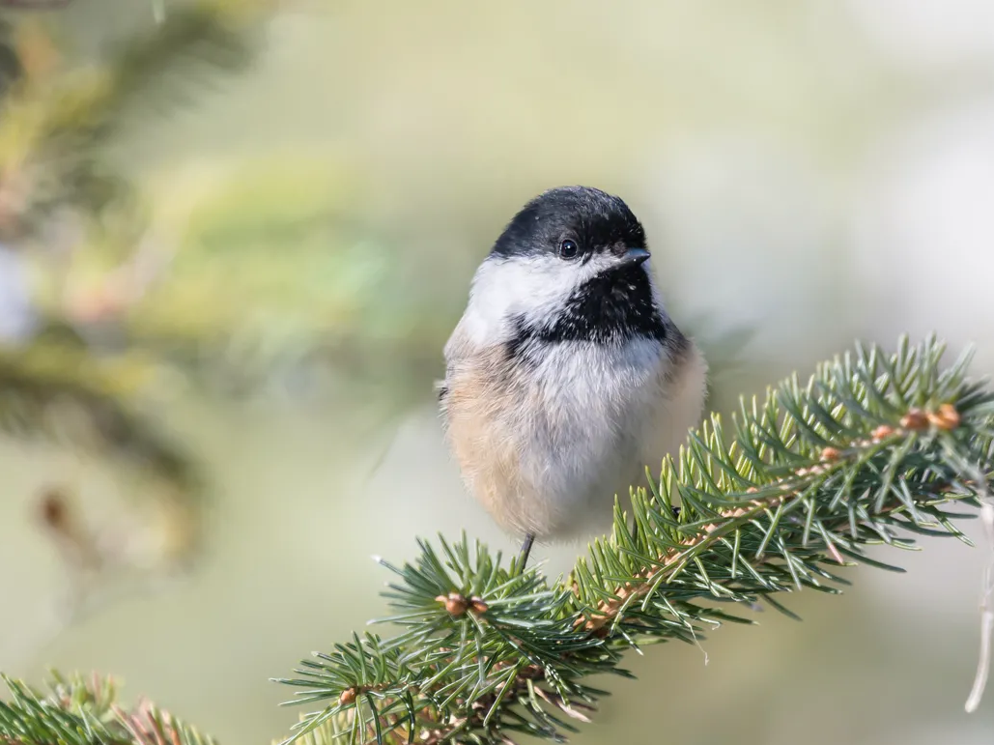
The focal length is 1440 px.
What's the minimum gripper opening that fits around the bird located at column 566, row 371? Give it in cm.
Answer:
5.1 cm
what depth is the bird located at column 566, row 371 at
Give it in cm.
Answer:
27.0 cm
